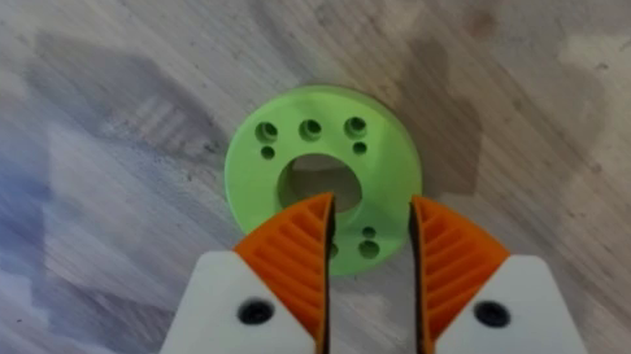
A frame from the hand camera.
Q: distance camera the spot at pixel column 517, row 35
Measure in centimetres. No need to be exact.
A: about 19 cm
Q: How far does the camera sit from the spot at pixel column 605, row 18? Measure in centimetres. No need to be exact.
A: about 18 cm
Q: what depth is the spot at pixel column 516, row 283 at
Measure in centimetres. No need to be exact.
A: about 13 cm
